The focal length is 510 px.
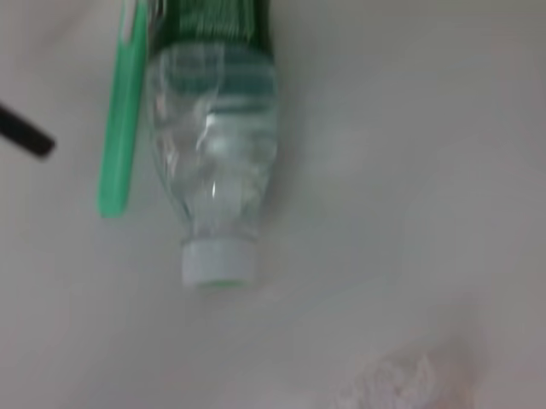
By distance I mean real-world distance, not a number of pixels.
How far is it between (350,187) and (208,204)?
0.240 feet

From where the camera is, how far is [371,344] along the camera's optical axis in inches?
9.14

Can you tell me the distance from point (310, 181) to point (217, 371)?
0.334 feet

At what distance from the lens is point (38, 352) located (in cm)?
27.6

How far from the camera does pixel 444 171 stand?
24.0 centimetres

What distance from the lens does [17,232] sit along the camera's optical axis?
29.6 centimetres

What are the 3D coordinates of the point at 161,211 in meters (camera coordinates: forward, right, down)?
(0.275, -0.062, 0.003)

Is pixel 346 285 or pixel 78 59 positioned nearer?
pixel 346 285

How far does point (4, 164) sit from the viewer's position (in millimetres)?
309

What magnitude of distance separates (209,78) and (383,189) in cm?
9.5

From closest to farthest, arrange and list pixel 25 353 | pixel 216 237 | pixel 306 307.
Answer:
pixel 216 237 → pixel 306 307 → pixel 25 353

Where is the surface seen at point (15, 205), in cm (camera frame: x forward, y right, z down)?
(30.1, -15.1, 0.0)

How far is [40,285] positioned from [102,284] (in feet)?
0.126

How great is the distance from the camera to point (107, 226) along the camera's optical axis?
0.282 meters

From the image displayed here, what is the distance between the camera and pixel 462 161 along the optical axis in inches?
9.40

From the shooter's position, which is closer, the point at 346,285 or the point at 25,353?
the point at 346,285

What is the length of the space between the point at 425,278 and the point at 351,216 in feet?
0.145

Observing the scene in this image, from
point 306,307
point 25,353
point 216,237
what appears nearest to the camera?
point 216,237

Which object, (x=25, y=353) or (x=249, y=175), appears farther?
(x=25, y=353)

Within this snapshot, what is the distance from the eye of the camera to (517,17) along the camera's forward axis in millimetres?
246

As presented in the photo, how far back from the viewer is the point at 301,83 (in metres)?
0.269

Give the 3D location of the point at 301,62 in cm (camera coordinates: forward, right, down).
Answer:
(27.2, 1.2, -7.5)

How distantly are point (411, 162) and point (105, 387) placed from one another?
0.615 ft
